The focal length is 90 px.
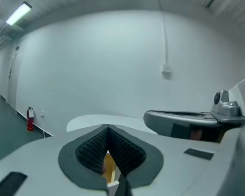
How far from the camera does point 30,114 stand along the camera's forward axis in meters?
1.031

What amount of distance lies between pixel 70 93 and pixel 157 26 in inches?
57.93

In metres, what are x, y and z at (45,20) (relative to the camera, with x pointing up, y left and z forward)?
(1.690, 1.677, 0.990)

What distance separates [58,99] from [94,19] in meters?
1.354

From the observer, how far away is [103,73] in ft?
3.267

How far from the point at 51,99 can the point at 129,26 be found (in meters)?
1.591

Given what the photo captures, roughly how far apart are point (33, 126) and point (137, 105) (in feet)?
6.226

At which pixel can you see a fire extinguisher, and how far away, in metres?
[29,119], 1.035 metres

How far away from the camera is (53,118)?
1.127 metres

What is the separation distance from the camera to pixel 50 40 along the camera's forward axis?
102.3cm

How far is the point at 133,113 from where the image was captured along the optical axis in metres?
1.009

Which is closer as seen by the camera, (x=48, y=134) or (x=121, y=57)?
(x=121, y=57)

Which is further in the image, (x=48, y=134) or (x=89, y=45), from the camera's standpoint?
(x=48, y=134)

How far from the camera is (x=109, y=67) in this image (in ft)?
3.223

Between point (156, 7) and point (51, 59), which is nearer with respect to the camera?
point (156, 7)

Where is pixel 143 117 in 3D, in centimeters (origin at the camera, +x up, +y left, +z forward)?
(-21.7, -23.3, 100.4)

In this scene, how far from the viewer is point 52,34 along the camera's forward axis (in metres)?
1.009

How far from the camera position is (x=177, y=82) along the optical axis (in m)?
0.933
